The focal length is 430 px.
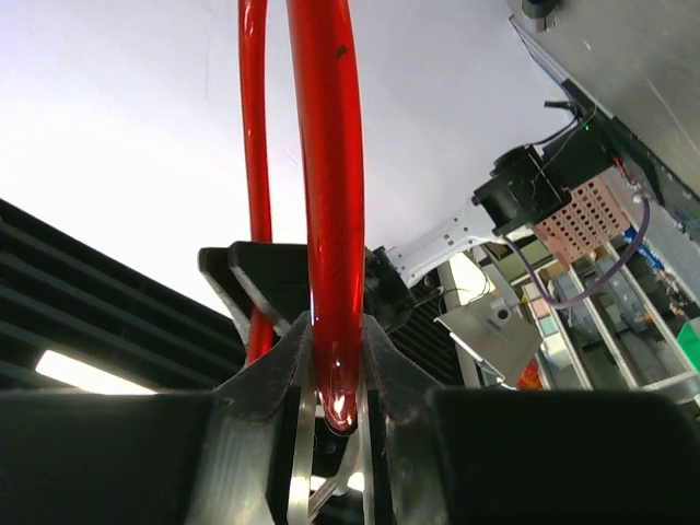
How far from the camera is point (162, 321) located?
2378 mm

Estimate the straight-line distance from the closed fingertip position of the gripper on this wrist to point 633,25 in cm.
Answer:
23.1

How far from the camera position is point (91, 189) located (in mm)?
870

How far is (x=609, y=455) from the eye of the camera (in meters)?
0.031

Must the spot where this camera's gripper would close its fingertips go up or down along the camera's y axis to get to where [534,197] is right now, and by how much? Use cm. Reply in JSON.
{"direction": "up", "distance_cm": 9.9}

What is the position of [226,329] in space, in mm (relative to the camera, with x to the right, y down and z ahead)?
(-748, 398, 2740)

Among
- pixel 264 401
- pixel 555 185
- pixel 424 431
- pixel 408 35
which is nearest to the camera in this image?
pixel 424 431

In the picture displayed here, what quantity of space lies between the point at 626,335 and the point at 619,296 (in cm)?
35.4

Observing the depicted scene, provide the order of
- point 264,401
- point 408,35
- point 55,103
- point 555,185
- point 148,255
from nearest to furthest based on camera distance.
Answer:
point 264,401 → point 555,185 → point 408,35 → point 55,103 → point 148,255

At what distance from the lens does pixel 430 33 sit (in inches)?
27.08

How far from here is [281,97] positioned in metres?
0.754

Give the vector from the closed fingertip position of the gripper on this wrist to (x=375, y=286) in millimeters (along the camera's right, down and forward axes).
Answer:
(30, -1, 236)

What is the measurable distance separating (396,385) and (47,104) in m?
0.899

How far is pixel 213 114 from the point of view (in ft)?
2.525

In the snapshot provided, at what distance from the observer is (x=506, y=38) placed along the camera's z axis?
2.289 ft

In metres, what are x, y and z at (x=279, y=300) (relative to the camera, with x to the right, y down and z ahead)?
(-0.036, 0.018, 0.239)

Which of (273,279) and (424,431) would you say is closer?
(424,431)

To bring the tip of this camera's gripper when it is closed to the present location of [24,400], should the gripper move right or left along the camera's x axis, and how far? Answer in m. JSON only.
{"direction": "left", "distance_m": 0.023}

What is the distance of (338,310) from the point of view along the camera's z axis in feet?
0.349

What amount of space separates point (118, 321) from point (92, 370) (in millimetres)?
272

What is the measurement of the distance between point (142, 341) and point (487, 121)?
2.045 metres

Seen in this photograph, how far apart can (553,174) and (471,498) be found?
1.762 feet

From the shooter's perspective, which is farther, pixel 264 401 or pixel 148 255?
pixel 148 255

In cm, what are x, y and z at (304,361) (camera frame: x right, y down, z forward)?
(-0.9, 2.1, 9.8)

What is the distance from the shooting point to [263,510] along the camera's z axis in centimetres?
6.1

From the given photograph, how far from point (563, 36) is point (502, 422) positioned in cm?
47.7

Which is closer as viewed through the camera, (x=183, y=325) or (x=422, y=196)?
(x=422, y=196)
